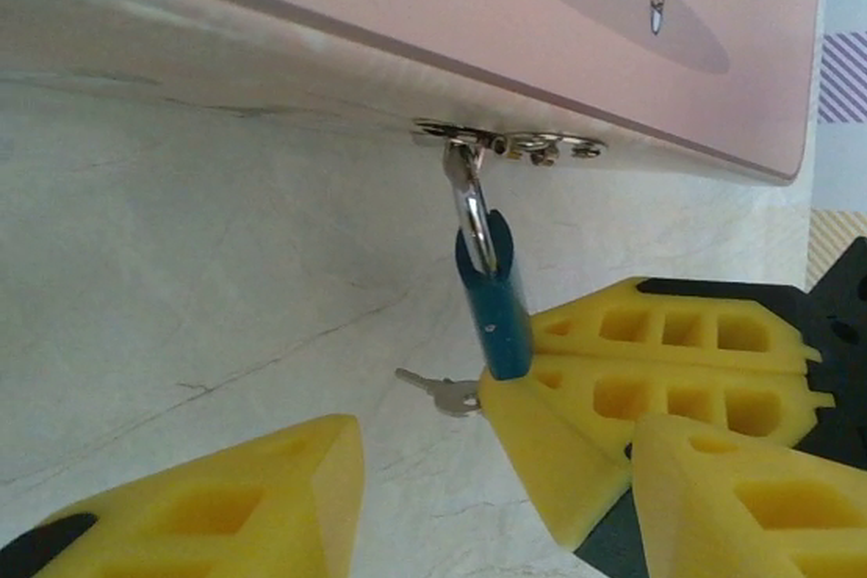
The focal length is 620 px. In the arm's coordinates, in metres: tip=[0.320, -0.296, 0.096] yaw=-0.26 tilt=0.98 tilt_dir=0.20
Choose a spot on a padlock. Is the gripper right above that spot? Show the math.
Padlock: at (501, 314)
Going straight down, the gripper lands at: (225, 354)
Error right in the image ≈ 0.021 m
Error up in the image ≈ 0.015 m
Image right, in the arm's axes = (cos(yaw), sin(yaw)) = (cos(-0.26), sin(-0.26)) = (0.966, -0.257)
Image up, in the arm's axes = (-sin(yaw), cos(yaw)) = (0.257, 0.966)
Move = error right * image right + error up * image up = 0.021 * (0.966, -0.257) + 0.015 * (0.257, 0.966) = (0.024, 0.009) m
Target = tip + move = (0.320, -0.296) + (0.024, 0.009) = (0.344, -0.287) m
Distance to move = sqrt(0.024^2 + 0.009^2) = 0.026 m
Lined up (within 0.02 m)? 0.026 >= 0.02, so no
